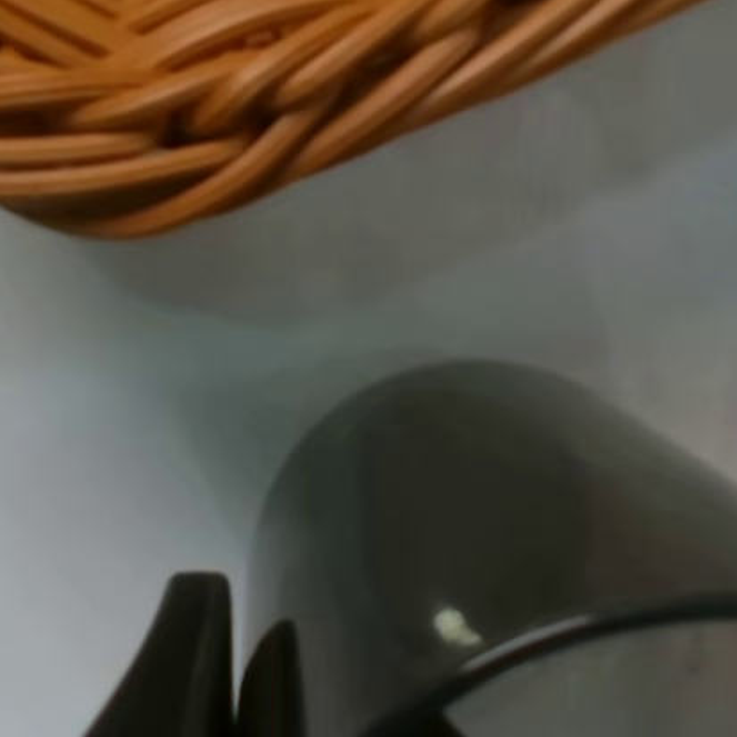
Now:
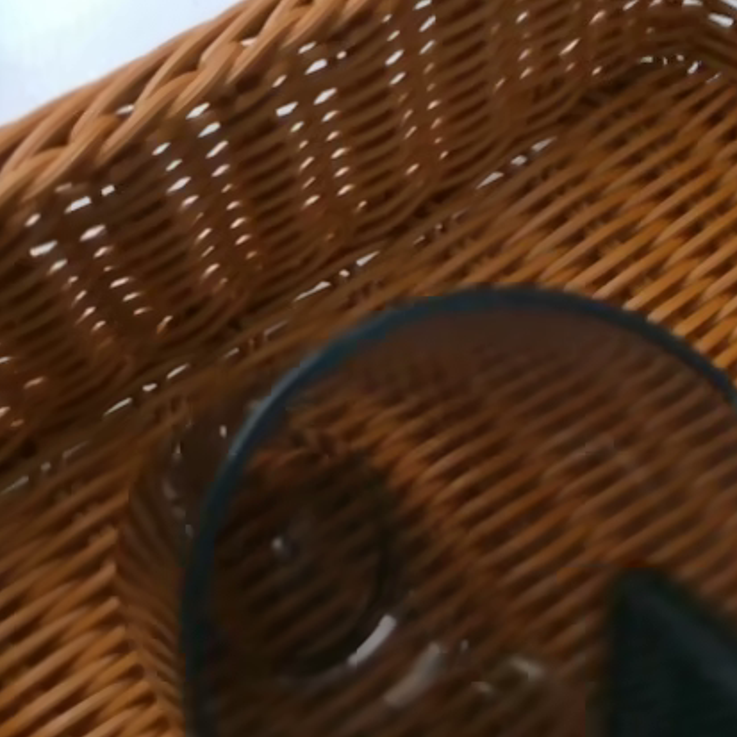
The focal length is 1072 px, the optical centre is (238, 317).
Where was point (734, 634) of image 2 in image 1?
on the gripper
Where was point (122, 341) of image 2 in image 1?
out of view
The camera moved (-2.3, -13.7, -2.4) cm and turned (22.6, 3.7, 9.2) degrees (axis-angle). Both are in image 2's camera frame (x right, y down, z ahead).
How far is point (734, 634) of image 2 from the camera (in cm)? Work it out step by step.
Same point in image 1: it moves with the camera, so can't triangulate
Depth ≈ 10.6 cm
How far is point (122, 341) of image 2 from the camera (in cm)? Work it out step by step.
Same point in image 1: out of view, so can't triangulate
Depth ≈ 20.5 cm
